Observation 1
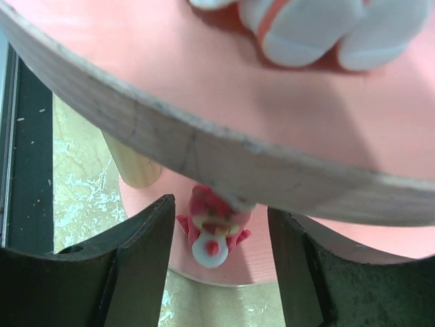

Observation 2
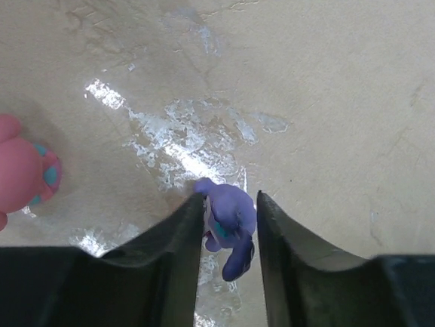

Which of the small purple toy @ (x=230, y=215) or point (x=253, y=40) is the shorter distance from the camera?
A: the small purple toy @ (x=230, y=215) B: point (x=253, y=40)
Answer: A
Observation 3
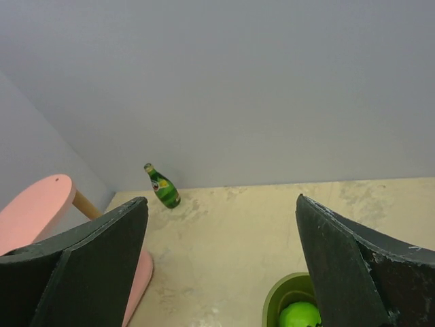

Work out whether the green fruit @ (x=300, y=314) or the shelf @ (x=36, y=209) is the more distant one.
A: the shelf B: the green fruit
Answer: A
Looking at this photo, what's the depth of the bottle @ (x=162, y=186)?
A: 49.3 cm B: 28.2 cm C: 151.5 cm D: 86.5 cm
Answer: D
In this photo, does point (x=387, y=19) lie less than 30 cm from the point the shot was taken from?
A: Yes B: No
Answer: B
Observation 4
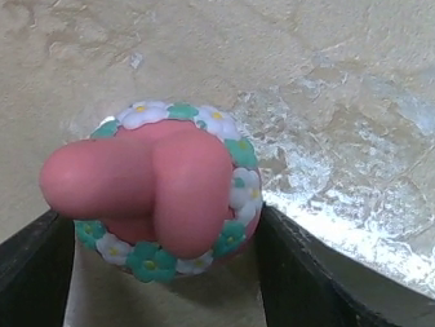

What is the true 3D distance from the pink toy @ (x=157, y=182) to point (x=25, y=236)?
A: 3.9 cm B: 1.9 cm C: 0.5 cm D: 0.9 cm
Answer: A
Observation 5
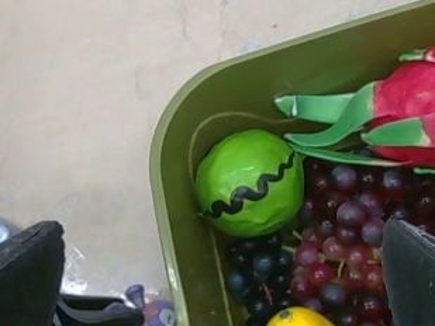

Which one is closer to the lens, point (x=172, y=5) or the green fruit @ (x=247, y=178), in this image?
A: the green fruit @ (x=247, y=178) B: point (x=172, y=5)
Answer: A
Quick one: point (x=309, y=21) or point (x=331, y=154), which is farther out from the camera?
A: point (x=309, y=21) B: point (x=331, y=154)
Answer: A
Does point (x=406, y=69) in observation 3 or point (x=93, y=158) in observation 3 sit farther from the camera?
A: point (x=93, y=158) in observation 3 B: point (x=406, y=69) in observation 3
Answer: A
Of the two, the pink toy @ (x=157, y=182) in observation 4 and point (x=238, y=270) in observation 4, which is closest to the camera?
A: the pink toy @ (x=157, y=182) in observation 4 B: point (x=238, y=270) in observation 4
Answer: A
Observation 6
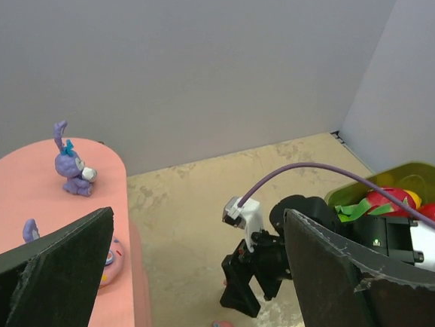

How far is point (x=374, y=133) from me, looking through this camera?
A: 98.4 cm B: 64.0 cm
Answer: A
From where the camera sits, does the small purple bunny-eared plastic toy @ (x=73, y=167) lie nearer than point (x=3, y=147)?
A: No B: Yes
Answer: B
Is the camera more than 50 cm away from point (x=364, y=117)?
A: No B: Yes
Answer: B
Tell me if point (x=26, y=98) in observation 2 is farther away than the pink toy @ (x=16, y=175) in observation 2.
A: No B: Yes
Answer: B
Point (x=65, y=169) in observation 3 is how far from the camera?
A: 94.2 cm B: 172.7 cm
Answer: A
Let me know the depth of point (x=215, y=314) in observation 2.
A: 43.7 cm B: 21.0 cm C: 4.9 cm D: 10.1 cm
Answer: B
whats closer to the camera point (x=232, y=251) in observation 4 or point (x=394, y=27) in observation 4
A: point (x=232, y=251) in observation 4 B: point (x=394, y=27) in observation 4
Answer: A
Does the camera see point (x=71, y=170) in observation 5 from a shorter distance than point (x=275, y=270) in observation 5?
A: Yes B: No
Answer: B
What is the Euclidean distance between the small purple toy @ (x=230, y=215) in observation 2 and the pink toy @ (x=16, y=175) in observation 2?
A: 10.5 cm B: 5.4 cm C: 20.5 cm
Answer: A
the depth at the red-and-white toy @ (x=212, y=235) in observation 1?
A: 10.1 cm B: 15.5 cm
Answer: B
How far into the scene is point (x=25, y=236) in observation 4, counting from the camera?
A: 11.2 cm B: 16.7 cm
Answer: A
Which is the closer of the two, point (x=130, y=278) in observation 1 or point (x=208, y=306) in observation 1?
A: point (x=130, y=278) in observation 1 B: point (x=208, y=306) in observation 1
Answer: A
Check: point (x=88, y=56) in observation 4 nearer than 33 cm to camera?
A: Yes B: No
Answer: A
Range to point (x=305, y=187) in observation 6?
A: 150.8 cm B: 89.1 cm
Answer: B
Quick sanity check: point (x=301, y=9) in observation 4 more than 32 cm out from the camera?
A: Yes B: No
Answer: B
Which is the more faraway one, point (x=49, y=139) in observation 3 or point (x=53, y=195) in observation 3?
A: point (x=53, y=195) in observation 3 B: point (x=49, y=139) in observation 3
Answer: B
